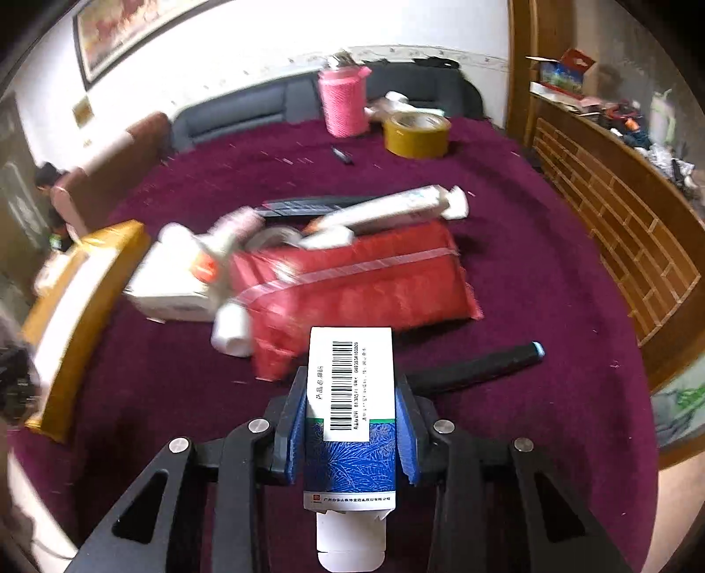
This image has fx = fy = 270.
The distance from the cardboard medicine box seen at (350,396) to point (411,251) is 12 centimetres.
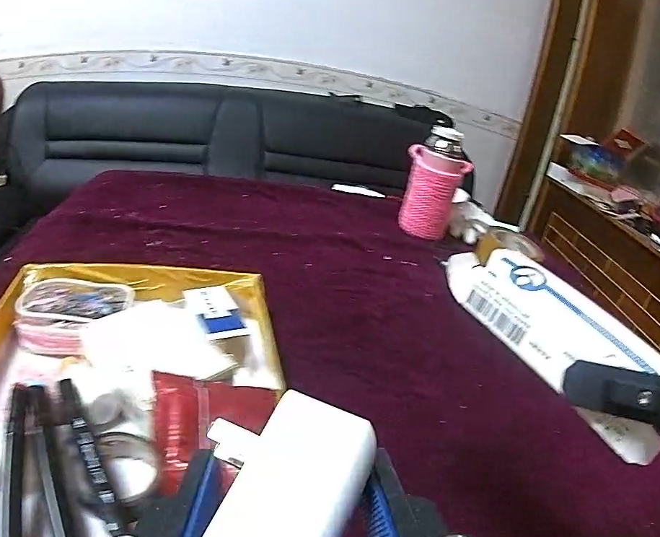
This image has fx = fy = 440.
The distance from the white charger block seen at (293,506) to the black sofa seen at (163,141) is 158 centimetres.
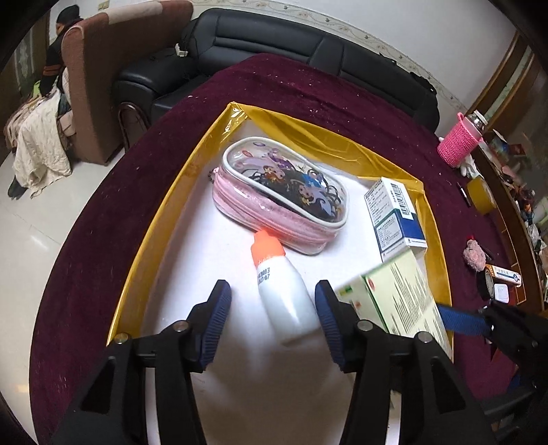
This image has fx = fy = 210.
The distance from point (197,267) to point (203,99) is 21 centimetres.
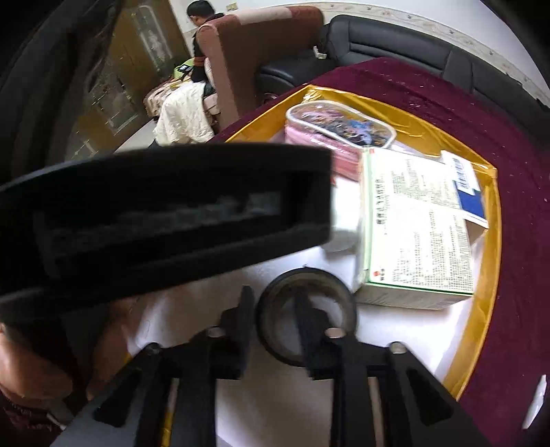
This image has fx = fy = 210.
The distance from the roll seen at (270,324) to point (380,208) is 9 centimetres.
